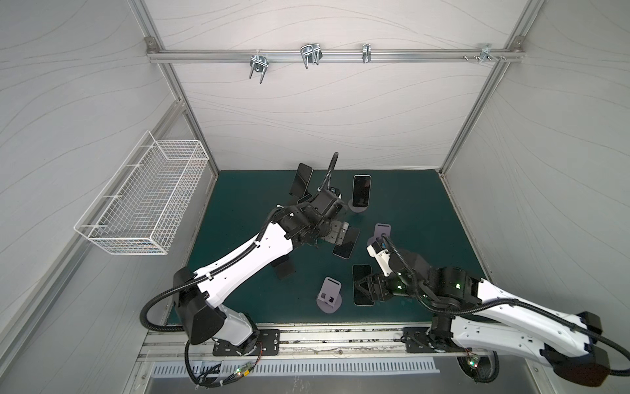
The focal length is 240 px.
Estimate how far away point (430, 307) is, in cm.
50.3
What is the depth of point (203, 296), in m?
0.402
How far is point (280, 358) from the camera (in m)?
0.731
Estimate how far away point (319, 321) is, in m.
0.794
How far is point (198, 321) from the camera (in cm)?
39.2
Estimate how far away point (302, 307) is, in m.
0.820
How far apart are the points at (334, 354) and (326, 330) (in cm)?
7.1
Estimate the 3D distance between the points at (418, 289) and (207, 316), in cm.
41.4
